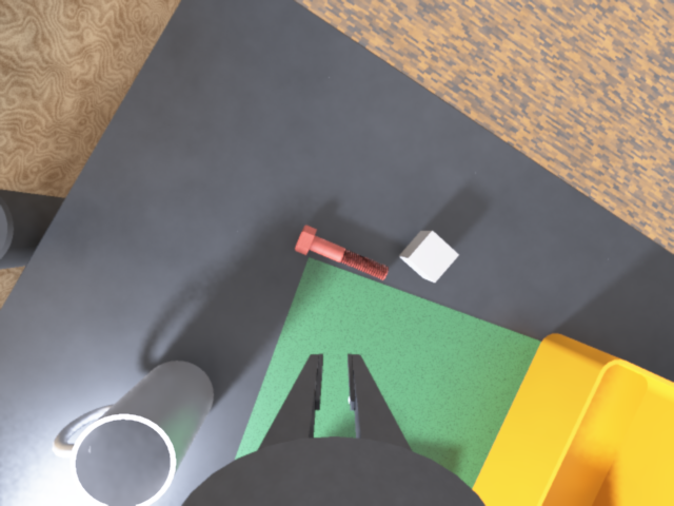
Q1. Checking: how far is the mug at 133,446 from the bolt at 338,253?
A1. 266 mm

Q2. Compare the bin at 603,445 with pixel 621,79: which one is closer to the camera?
A2. the bin at 603,445

Q3. For this image, is the camera closer to the block at 429,255 or not, when compared with pixel 580,307? Write 1 for yes and 0 for no.
A3. 1

Q4. Say whether the bolt at 338,253 is located less than 290 mm from the camera that shot this. Write 1 for yes and 0 for no.
A4. 0

Q5. Where along the depth axis is the mug at 133,446, counting from the camera?
A5. 336 mm

Q6. Now find how far the bin at 603,445 is from the block at 429,255.
A6. 323 mm

Q7. how far away is pixel 623,363 from the camera in this shot
A7. 330 mm

Q8. What depth does the camera see pixel 120,351 at?
A8. 376 mm

